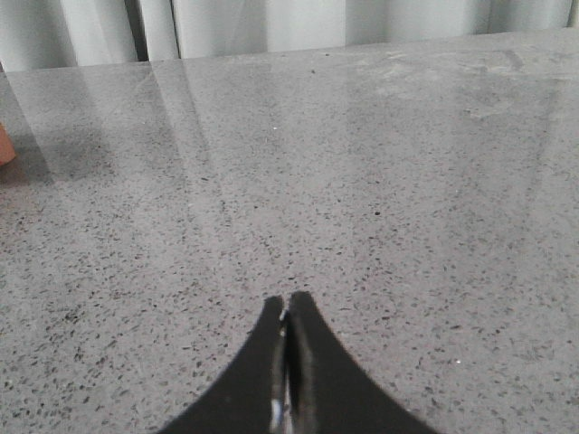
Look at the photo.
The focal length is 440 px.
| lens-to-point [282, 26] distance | 61 cm. |
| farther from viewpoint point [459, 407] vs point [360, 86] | Point [360, 86]. |
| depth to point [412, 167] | 30 cm. |
